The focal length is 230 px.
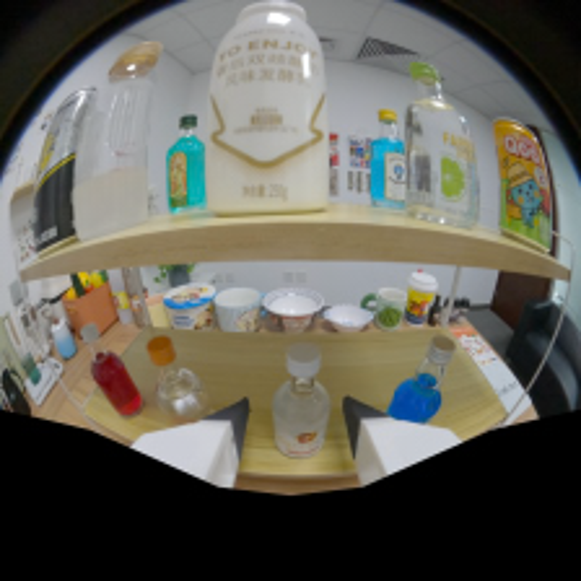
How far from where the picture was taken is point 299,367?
113 millimetres

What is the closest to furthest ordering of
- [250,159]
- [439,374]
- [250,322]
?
[250,159] < [439,374] < [250,322]

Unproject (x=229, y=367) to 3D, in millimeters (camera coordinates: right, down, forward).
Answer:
(-70, 86, 244)

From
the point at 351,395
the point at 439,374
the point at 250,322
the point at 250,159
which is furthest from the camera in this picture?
the point at 250,322

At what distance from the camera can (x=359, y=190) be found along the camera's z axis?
5.545 ft

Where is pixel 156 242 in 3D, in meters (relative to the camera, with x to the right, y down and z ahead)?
(-0.041, -0.015, 0.060)

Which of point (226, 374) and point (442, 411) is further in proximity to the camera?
point (226, 374)

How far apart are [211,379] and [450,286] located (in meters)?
2.547

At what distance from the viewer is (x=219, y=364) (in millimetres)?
247

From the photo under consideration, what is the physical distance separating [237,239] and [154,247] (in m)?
0.028

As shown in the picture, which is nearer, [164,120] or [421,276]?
[421,276]

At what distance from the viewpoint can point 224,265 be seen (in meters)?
2.023

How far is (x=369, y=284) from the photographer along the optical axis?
2041 mm

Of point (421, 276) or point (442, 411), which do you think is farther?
point (421, 276)

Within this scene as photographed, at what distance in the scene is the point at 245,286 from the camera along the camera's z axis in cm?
209.7

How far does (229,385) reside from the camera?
21.7cm

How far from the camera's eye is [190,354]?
0.262 m

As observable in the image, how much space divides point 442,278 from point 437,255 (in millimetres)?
2462

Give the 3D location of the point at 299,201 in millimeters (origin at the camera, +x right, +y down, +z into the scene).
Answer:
(3, -31, 72)

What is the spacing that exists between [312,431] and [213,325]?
1.610 ft

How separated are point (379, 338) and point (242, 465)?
23.2 centimetres

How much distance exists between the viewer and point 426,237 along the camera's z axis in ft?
0.187

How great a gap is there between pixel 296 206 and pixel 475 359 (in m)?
0.623
